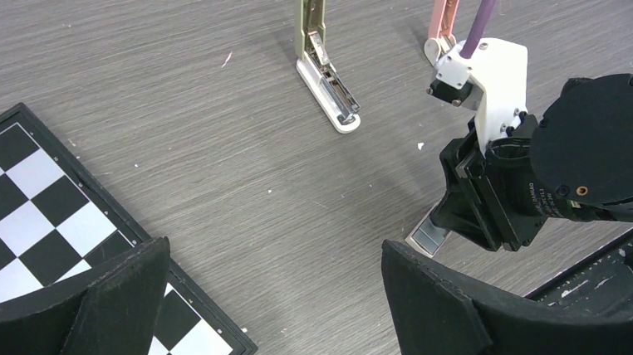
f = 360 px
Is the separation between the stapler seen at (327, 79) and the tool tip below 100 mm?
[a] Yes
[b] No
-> b
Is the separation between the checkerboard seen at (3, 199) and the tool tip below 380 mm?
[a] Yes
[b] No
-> a
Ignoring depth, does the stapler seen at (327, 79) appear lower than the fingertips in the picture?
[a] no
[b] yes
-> a
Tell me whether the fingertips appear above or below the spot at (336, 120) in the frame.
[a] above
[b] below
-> b
